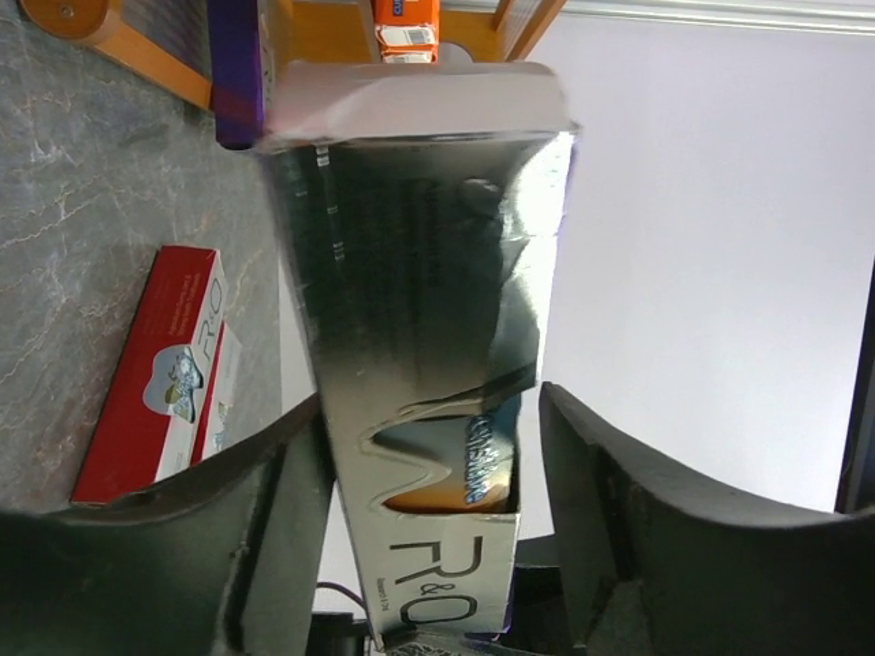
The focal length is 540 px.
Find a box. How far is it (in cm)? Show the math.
Position in the image: (144, 433)
Edges: (118, 367), (204, 397)
Span in the image = √((204 − 118)² + (397 − 367)²) = 91 px
Actual span ≈ 5.8 cm
Distance from the camera = focal length × actual span / span in the image = 540 × 5.8 / 91 = 34.4 cm
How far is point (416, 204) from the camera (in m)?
0.08
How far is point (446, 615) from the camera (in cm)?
18.4
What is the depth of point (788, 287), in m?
0.84
